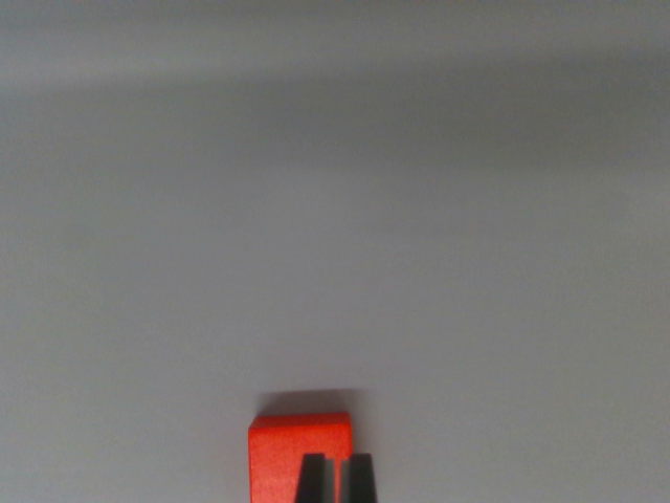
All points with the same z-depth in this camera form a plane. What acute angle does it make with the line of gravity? 90°
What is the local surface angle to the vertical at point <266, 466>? 87°
